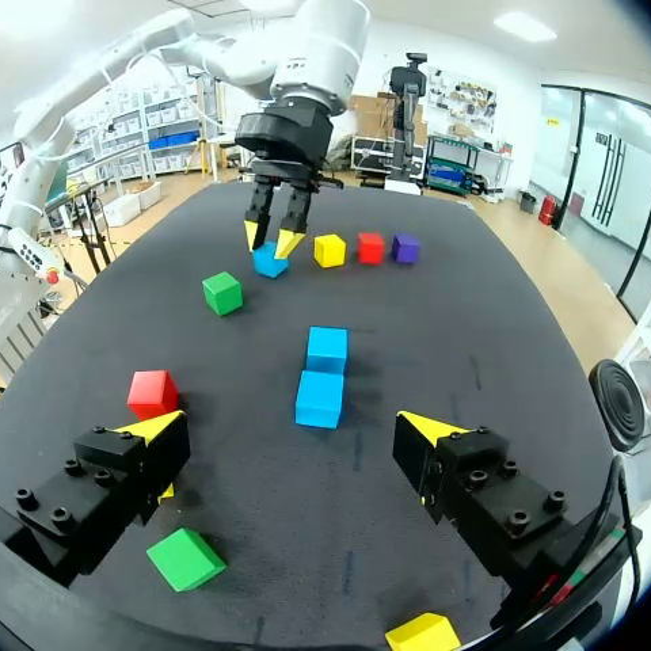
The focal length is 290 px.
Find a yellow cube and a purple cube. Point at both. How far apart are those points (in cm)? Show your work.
Yellow cube: pixel (330, 250), depth ≈ 35.0 cm
Purple cube: pixel (404, 247), depth ≈ 35.9 cm
Difference in the image plane ≈ 10.3 cm
Depth difference = 35.9 − 35.0 = 0.9 cm
Total distance = √(difference in the image plane² + depth difference²) = √(10.3² + 0.9²) = 10.3 cm
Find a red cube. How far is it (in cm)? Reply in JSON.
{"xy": [370, 247], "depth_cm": 35.6}
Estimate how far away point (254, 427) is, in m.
0.198
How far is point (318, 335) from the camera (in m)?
0.230
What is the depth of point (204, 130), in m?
3.511
